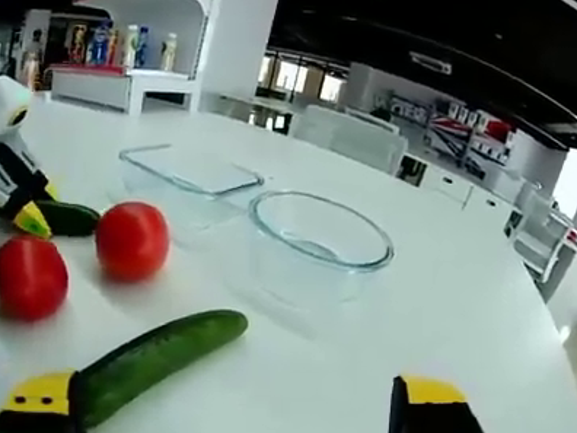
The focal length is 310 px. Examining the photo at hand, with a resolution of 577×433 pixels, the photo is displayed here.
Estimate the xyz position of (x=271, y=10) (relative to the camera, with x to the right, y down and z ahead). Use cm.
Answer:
(-9.8, -249.9, 313.7)

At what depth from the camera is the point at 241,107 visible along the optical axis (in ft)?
10.296

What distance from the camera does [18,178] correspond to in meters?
0.252

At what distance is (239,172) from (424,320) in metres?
0.329

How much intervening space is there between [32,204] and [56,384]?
10.75 inches

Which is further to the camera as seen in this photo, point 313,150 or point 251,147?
point 313,150

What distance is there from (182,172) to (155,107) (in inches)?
36.43

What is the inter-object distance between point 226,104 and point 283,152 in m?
2.380

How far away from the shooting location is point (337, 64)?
20.888 feet

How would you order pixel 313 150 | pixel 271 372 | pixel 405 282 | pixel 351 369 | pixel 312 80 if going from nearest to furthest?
pixel 271 372 < pixel 351 369 < pixel 405 282 < pixel 313 150 < pixel 312 80

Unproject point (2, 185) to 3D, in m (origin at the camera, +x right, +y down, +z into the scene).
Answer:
(-0.288, -0.037, 0.211)

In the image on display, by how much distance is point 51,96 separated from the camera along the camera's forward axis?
3.544 ft

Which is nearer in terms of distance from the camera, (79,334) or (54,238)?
(79,334)

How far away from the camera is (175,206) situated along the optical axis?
41.5 centimetres

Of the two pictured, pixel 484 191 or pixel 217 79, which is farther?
pixel 217 79

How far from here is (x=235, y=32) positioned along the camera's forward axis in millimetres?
2768

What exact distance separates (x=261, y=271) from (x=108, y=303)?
16.8cm

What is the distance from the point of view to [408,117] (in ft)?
22.805

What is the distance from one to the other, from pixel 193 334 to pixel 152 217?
11.6cm

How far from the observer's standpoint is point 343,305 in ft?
1.063

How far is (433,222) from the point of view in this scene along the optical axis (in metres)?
0.729

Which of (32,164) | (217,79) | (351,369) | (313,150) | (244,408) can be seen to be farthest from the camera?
(217,79)

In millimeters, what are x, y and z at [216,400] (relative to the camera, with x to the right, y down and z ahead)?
(-45, 126, 180)
